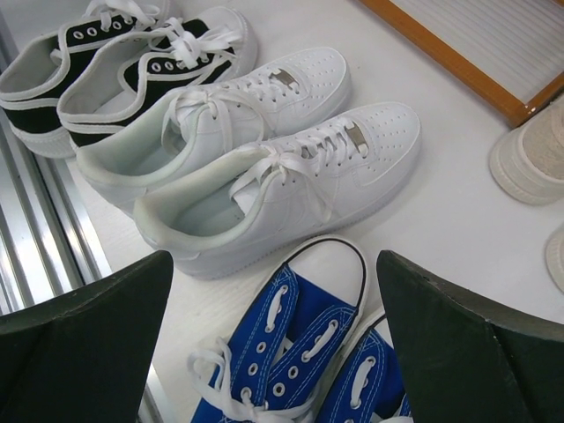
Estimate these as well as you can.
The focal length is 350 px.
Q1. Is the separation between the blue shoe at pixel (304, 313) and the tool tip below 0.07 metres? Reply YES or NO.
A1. NO

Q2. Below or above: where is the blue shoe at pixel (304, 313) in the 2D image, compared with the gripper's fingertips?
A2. In the 2D image, the blue shoe at pixel (304, 313) is below the gripper's fingertips.

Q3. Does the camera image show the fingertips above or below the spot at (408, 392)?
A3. The fingertips appear above the spot at (408, 392) in the camera image.

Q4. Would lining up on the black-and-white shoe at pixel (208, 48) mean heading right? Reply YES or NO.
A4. NO

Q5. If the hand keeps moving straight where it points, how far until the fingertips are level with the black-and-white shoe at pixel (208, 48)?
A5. 28 centimetres in the pointing direction.

